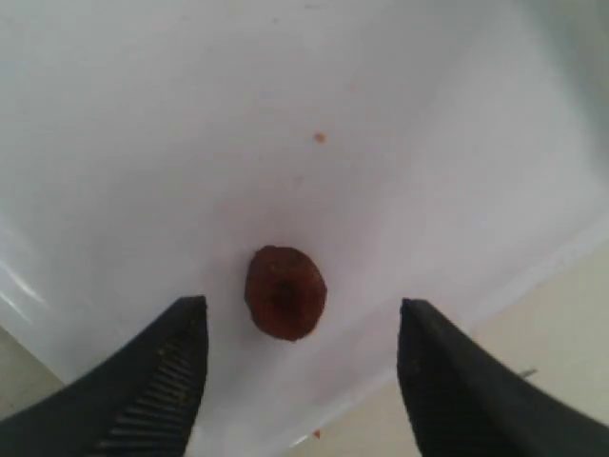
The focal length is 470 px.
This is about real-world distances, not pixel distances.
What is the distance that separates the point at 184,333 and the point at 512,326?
0.119m

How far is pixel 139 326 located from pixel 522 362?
13.3 centimetres

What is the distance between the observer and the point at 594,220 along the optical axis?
0.153 m

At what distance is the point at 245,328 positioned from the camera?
0.499 ft

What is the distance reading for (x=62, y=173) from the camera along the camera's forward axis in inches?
5.24

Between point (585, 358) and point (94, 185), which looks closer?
point (94, 185)

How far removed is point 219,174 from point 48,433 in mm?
85

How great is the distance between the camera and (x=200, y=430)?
0.524 ft

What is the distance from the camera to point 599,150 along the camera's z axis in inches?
5.76

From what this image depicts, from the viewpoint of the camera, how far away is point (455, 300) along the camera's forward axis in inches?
6.17

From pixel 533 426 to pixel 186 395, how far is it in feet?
0.224

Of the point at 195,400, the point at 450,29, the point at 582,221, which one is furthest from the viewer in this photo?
the point at 582,221

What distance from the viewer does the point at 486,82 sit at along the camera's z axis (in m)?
0.136

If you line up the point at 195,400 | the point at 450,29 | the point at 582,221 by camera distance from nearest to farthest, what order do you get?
the point at 195,400, the point at 450,29, the point at 582,221

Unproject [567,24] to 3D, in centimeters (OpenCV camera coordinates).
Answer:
(7.3, -5.1, 13.1)

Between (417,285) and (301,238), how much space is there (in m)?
0.042

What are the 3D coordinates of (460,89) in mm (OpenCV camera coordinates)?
(45, -34, 136)

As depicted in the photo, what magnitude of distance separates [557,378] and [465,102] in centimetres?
10.8

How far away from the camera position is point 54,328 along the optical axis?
0.471 ft

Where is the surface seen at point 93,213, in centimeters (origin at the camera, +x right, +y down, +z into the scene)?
(-6.1, 0.2, 13.7)

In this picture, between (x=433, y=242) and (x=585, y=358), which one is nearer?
(x=433, y=242)

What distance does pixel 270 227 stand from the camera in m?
0.142

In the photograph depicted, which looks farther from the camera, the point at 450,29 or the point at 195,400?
the point at 450,29
